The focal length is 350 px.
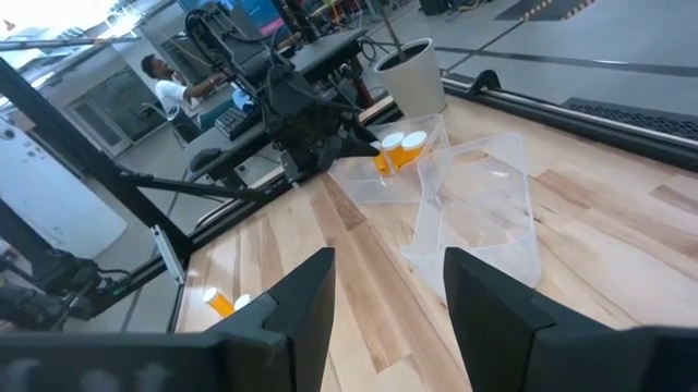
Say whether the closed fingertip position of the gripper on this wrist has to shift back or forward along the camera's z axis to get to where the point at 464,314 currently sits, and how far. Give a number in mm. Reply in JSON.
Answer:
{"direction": "back", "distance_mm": 23}

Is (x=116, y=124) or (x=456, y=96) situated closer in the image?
(x=456, y=96)

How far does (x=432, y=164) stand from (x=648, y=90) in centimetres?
170.0

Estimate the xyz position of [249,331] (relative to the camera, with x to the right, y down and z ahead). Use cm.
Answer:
(-1.8, 2.2, 5.9)

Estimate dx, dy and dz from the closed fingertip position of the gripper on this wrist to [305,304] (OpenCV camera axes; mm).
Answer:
(-20, 3, -37)

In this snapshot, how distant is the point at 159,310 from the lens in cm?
72.7

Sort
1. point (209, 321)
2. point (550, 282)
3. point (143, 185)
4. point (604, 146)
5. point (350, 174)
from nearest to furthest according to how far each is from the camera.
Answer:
point (550, 282) < point (604, 146) < point (209, 321) < point (350, 174) < point (143, 185)

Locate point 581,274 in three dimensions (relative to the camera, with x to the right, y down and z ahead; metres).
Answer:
(0.229, 0.077, 0.349)

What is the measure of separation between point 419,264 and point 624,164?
11.31 inches

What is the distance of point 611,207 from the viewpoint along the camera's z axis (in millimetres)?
390

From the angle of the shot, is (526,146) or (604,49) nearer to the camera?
(526,146)

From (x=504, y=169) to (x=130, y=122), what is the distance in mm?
4911

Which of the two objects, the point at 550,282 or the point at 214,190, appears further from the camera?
the point at 214,190

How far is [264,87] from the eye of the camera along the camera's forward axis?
0.558 metres

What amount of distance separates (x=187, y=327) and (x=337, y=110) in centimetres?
46.9

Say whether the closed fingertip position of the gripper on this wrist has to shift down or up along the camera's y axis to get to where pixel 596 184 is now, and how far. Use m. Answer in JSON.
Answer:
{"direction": "up", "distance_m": 0.036}

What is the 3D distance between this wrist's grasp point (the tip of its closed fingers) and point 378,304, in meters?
0.361

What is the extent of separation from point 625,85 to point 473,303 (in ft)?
7.191

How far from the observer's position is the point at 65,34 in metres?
3.760

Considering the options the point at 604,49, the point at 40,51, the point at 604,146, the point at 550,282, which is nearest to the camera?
the point at 550,282

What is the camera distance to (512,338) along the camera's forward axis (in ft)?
0.209

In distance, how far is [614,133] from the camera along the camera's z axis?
0.449 meters

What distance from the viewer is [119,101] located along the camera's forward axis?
4.208 m

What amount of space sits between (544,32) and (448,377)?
3054mm

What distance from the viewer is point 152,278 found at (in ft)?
2.856

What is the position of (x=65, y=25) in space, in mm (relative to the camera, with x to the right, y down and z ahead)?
(-3110, -1871, 3736)

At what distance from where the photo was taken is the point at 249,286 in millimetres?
626
